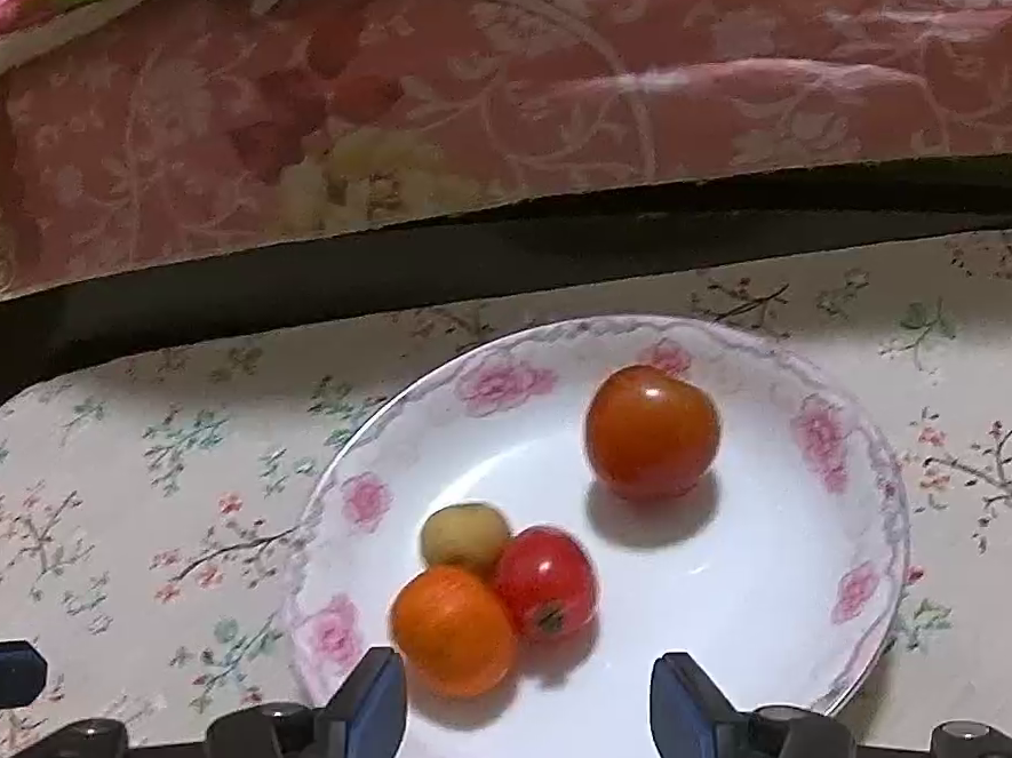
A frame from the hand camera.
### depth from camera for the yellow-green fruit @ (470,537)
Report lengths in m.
0.251 m.

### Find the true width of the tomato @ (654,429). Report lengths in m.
0.040 m.

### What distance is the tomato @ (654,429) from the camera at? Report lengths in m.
0.249 m.

